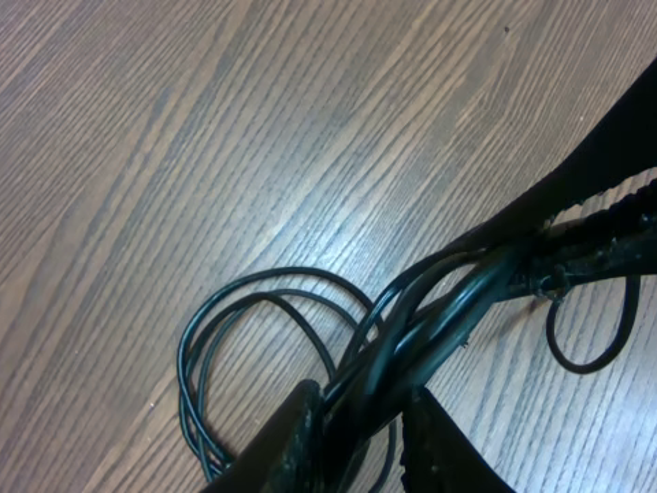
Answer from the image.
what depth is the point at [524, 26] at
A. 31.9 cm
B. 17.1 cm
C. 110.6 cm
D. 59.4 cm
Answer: A. 31.9 cm
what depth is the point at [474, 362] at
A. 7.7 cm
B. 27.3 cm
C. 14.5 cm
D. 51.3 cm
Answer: B. 27.3 cm
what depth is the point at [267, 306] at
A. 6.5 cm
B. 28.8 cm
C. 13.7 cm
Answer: B. 28.8 cm
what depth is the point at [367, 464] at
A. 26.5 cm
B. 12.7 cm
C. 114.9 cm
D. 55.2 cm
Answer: A. 26.5 cm
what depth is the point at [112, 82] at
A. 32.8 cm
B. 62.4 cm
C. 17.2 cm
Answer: A. 32.8 cm
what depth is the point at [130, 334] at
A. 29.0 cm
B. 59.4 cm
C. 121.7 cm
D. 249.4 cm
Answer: A. 29.0 cm
